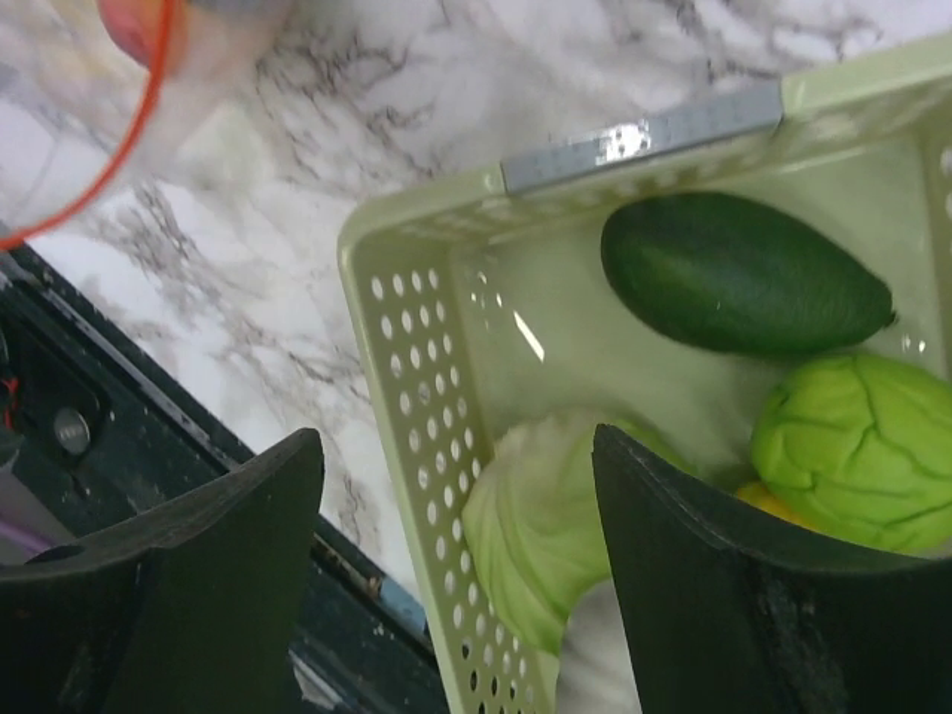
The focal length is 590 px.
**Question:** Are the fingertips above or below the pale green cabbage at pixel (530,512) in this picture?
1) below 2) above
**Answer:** 2)

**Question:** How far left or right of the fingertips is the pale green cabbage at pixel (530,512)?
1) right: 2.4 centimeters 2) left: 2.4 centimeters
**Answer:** 1)

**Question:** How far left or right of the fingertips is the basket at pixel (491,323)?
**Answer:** Right: 1.2 centimeters

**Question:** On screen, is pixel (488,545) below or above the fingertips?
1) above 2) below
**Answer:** 2)

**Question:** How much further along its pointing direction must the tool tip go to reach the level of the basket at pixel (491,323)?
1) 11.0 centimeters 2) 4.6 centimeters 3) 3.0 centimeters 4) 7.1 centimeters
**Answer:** 1)

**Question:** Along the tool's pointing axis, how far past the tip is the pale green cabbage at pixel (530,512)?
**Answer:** 1.0 centimeters

